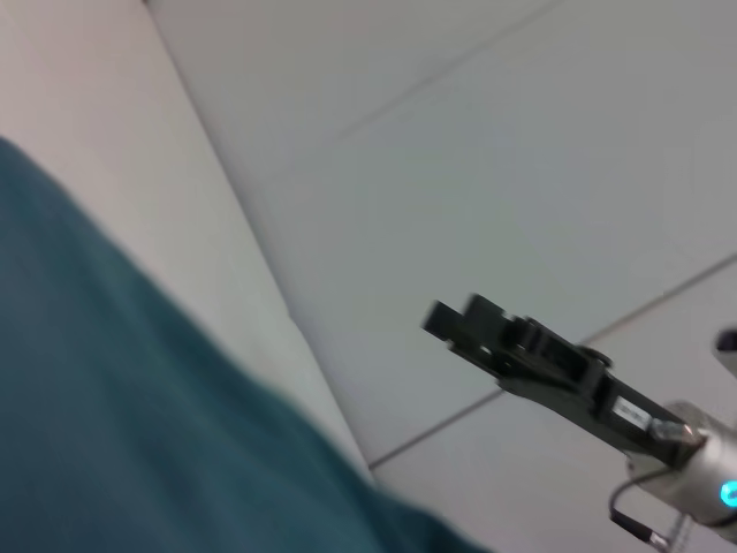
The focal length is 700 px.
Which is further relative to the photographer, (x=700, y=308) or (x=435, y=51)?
(x=435, y=51)

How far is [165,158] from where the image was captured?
0.63 meters

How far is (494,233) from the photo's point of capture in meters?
0.77

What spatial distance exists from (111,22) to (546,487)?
635 millimetres

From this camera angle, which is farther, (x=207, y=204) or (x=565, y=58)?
(x=565, y=58)

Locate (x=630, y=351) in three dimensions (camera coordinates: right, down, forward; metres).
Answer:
(0.261, 0.069, 0.685)

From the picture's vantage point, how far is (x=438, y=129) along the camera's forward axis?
830 millimetres

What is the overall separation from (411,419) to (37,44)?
47.5 cm

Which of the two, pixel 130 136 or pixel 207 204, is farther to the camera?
pixel 207 204

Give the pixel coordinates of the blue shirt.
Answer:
(128, 439)

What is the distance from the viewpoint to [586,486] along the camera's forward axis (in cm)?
65.6

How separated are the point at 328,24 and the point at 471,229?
0.36 metres

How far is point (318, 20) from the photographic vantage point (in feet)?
3.06

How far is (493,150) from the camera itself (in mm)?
800

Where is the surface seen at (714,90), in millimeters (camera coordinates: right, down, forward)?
(375, -203, 751)

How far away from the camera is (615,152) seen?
0.76m

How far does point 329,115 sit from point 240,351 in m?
0.45

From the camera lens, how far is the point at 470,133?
32.12 inches
